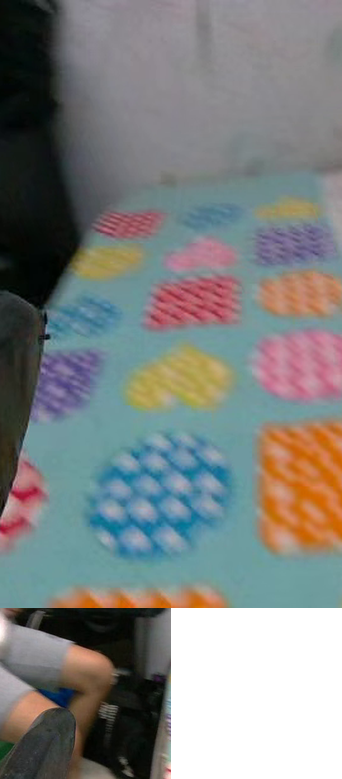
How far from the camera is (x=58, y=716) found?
90mm

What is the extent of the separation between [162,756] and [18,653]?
1.607 ft

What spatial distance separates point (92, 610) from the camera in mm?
979

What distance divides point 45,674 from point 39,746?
28.26 inches

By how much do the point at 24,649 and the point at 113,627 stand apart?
40.2 centimetres

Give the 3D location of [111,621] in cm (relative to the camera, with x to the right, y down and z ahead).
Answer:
(10.3, -28.2, 98.9)

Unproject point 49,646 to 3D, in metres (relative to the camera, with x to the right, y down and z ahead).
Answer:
(-0.101, -0.138, 0.770)

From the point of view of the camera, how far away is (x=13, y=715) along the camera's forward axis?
59.5cm

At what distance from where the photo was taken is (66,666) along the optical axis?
771 millimetres

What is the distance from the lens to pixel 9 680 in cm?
64.7

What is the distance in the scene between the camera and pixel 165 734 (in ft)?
2.21

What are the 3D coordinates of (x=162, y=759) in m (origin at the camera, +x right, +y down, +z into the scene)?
(0.191, 0.163, 0.587)

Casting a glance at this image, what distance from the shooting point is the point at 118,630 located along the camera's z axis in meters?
1.00

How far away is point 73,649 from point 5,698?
0.890ft

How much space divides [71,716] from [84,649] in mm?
712

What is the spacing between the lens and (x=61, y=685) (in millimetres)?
810

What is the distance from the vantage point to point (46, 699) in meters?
0.65
